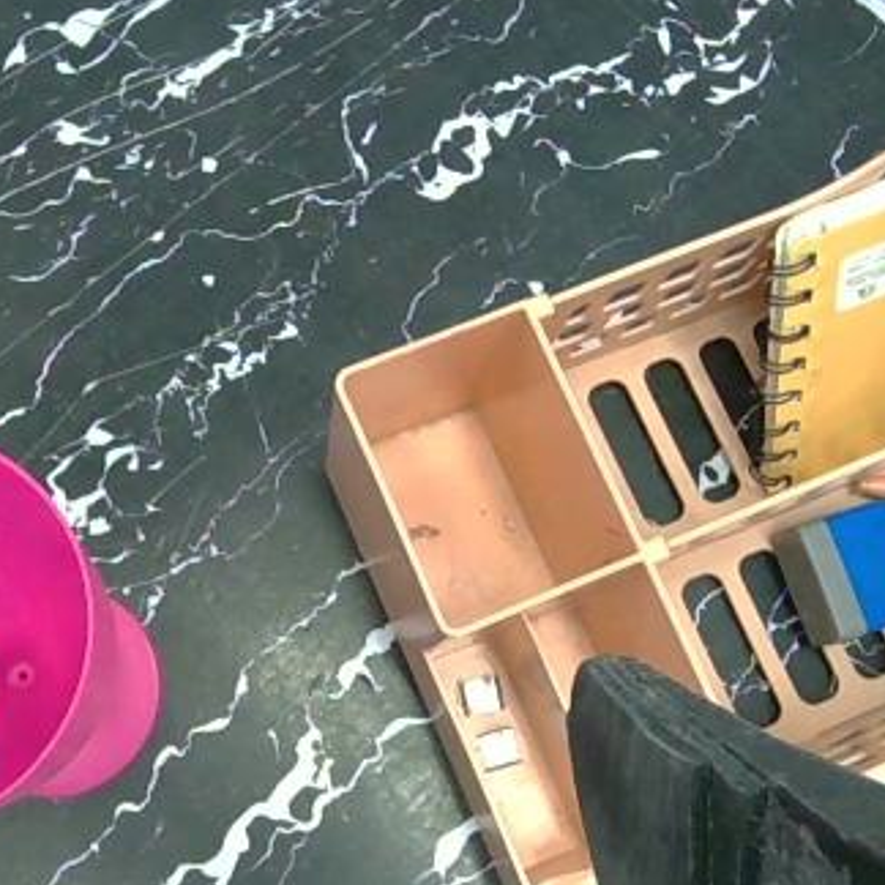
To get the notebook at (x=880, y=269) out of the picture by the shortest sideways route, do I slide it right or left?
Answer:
right
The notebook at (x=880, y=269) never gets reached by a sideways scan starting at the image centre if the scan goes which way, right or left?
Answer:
left
